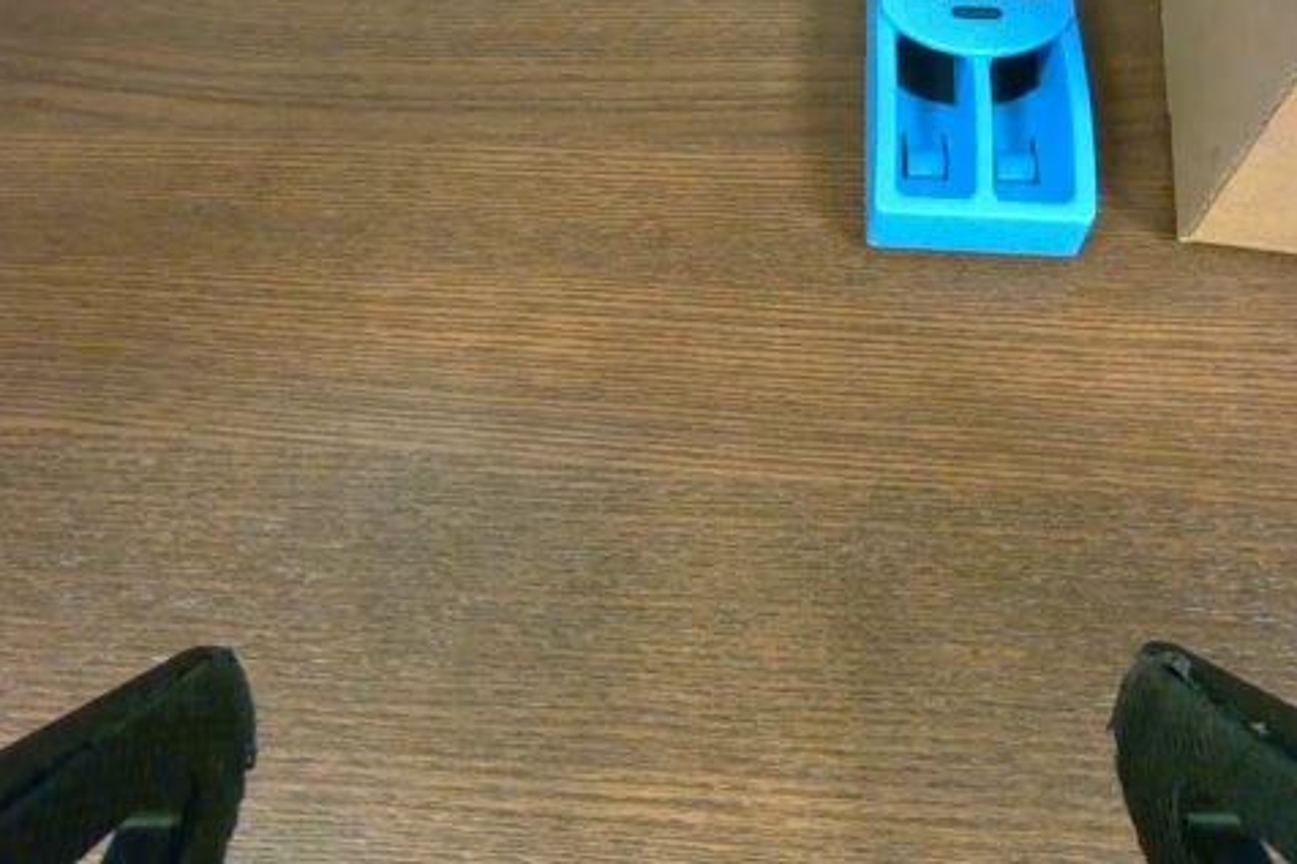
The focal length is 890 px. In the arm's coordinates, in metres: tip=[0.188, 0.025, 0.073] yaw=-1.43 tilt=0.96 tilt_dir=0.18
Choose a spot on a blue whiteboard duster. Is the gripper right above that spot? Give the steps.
Blue whiteboard duster: at (979, 99)
Where the gripper would land: (715, 765)
Error right in the image ≈ 0.068 m
Error up in the image ≈ 0.151 m
Image right, in the arm's axes = (cos(yaw), sin(yaw)) = (cos(-1.43), sin(-1.43)) = (0.140, -0.990)
Image up, in the arm's axes = (-sin(yaw), cos(yaw)) = (0.990, 0.140)
Move = error right × image right + error up × image up = 0.068 × (0.140, -0.990) + 0.151 × (0.990, 0.140) = (0.159, -0.046) m
Target = tip + move = (0.188, 0.025) + (0.159, -0.046) = (0.347, -0.021) m
Distance to move = √(0.159² + (-0.046)²) = 0.166 m
Lined up (within 0.02 m)? 0.166 ≥ 0.02, so no
